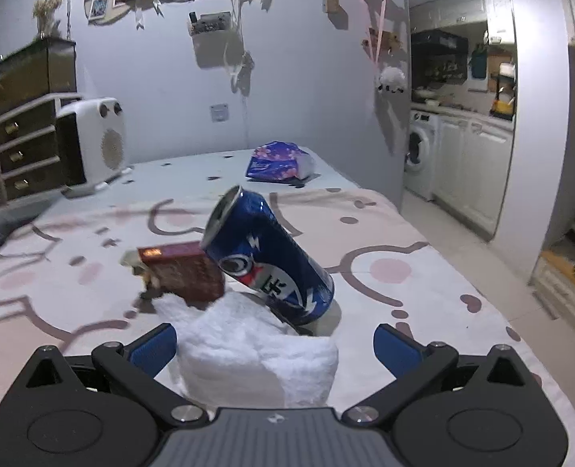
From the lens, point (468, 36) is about 76.6 inches away.
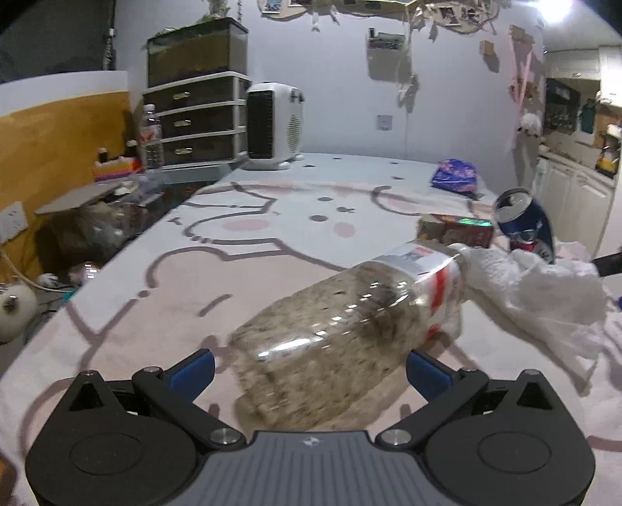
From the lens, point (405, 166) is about 32.1 inches away.
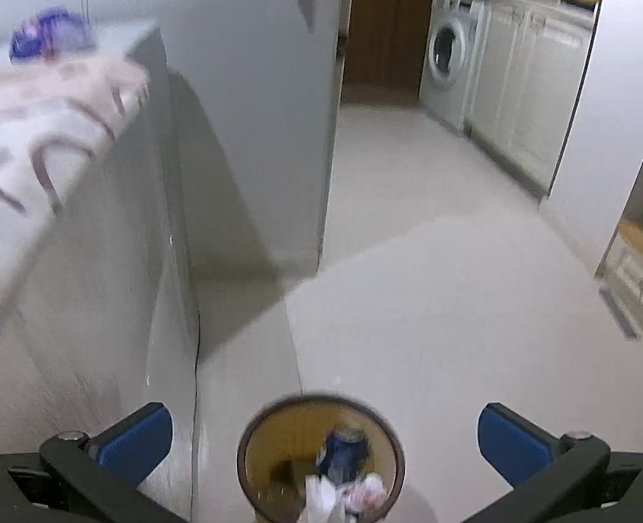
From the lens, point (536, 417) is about 39.9 inches away.
